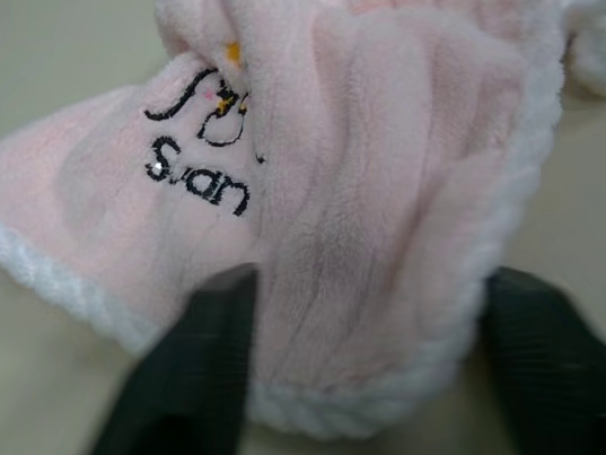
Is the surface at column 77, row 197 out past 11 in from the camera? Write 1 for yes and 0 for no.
0

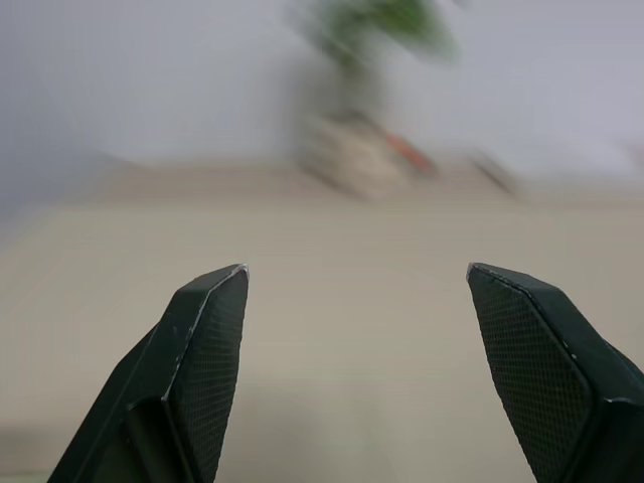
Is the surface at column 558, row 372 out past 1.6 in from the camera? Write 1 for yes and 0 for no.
1

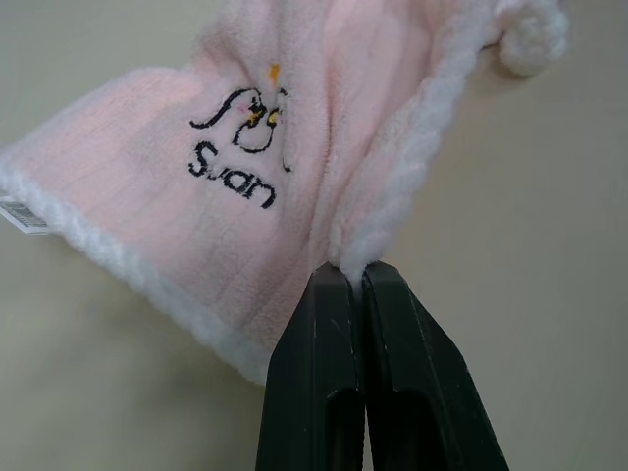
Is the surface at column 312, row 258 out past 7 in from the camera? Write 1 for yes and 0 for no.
0

